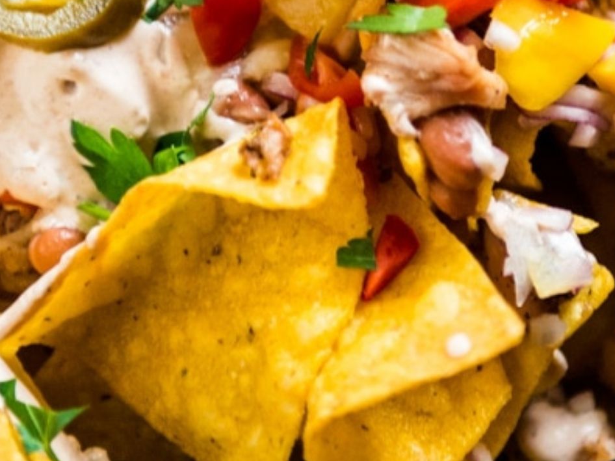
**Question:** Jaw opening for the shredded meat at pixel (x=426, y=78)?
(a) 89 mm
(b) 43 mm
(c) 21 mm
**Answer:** c

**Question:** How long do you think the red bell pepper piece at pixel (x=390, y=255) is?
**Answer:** 13 mm

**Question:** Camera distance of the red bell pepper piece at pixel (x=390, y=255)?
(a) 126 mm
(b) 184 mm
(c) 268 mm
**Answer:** c

